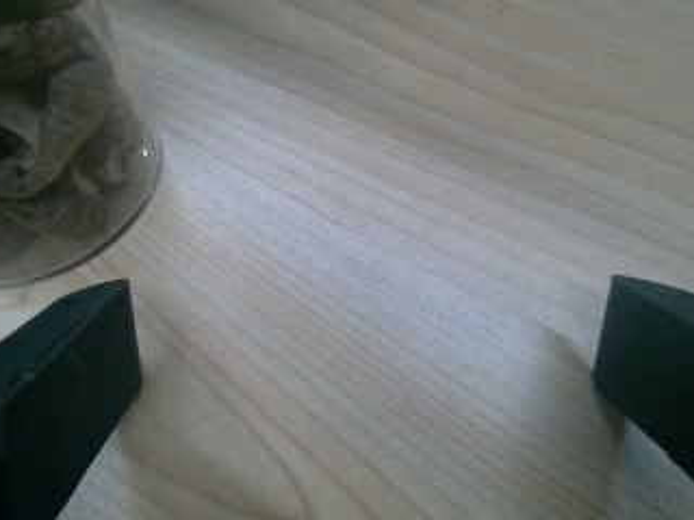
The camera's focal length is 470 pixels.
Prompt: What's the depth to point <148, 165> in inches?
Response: 4.9

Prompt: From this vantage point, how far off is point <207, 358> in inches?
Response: 4.2

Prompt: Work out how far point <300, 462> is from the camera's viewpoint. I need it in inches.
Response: 3.8

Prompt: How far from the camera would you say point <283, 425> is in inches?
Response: 3.9

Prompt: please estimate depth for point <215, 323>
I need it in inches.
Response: 4.3

